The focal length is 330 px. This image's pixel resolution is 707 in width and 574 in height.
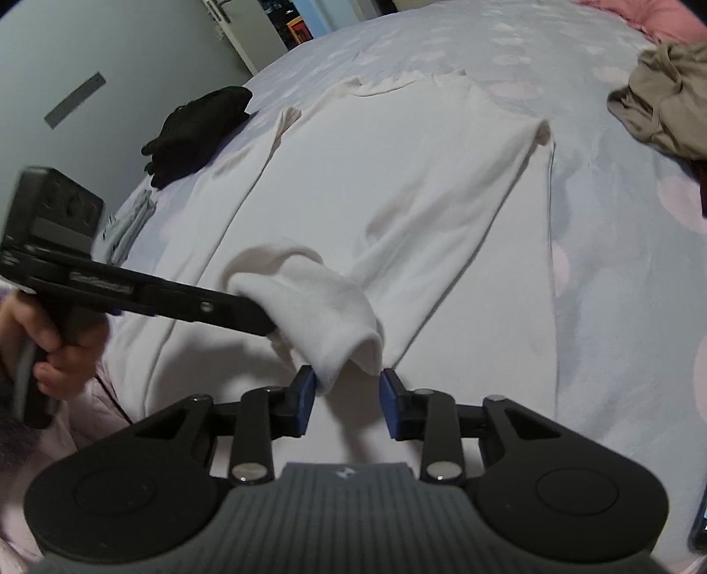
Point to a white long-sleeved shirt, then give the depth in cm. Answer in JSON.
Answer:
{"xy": [397, 198], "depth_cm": 28.4}

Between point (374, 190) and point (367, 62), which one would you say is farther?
point (367, 62)

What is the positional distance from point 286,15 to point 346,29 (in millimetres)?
2829

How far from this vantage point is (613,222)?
18.3cm

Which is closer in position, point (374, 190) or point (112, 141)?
point (374, 190)

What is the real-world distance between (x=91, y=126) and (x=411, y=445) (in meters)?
1.98

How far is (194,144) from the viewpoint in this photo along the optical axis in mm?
531

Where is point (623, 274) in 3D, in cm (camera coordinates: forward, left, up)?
(16.2, -18.1, 1.5)

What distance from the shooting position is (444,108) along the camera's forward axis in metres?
0.35

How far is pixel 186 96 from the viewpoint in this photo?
158.7 cm

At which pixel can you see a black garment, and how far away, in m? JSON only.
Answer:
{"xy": [199, 128], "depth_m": 0.530}

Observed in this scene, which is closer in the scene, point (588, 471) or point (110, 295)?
point (588, 471)

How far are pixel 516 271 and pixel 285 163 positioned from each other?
33.7 cm

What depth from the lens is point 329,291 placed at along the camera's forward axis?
0.538ft

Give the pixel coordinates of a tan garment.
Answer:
(663,102)

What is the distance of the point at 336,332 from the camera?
0.15 metres

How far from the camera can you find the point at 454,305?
205 millimetres

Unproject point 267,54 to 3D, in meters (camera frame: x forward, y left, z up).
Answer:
(1.917, 0.593, 1.801)

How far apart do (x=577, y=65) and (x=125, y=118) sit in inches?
77.70

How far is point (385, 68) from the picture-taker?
532mm
